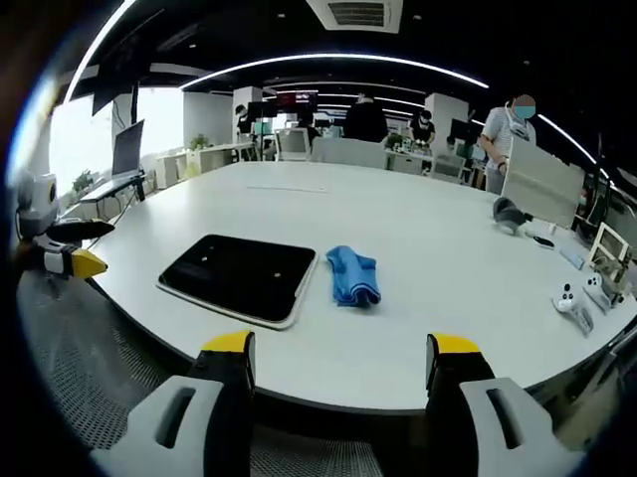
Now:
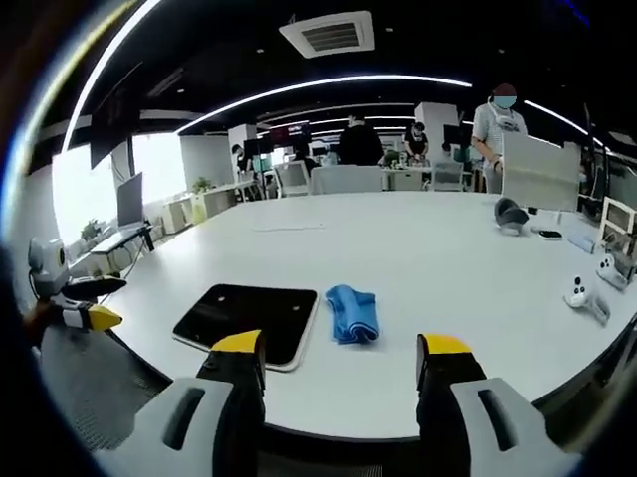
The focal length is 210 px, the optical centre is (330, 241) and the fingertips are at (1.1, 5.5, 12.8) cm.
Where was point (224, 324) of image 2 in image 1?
[214, 275]
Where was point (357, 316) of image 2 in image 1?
[360, 278]
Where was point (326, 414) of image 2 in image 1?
[323, 380]
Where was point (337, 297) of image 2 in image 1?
[338, 258]
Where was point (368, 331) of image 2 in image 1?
[371, 294]
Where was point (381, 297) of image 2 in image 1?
[381, 265]
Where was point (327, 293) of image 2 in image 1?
[327, 253]
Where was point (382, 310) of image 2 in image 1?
[381, 278]
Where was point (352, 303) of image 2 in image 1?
[354, 265]
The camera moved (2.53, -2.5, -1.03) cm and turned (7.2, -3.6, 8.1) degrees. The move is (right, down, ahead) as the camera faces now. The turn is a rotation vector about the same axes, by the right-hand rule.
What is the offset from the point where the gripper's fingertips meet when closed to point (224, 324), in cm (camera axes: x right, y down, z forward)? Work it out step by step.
Match in image 1: (214, 275)
Lens distortion: too large to triangulate
Estimated depth ≈ 27.8 cm
Right of the camera ≈ -16.5 cm
Down from the camera ≈ 13.0 cm
Offset = (right, down, depth) − fingertips = (-16.5, 13.0, 27.8) − (1.1, 5.5, 12.8) = (-17.6, 7.5, 15.0) cm
Between the fingers? no
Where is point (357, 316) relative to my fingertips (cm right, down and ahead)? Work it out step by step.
Match in image 1: (360, 278)
Lens distortion: small
With the camera's turn undone = (360, 278) rotated by (-7.2, 3.6, -8.1) degrees = (382, 301)
Disparity in x = 382 − 357 = 25 px
Pixels from centre = 382 − 330 = 52 px
Depth = (focal length × move right − pixels from centre × move ahead) / disparity = (210 × 2.53 − 52 × (-1.03)) / 25 = (531.3 − (-53.56)) / 25 = 584.86 / 25 = 23.4 cm
Right of the camera ≈ 3.2 cm
Down from the camera ≈ 8.9 cm
Offset = (right, down, depth) − fingertips = (3.2, 8.9, 23.4) − (1.1, 5.5, 12.8) = (2.1, 3.4, 10.6) cm
Between the fingers? no
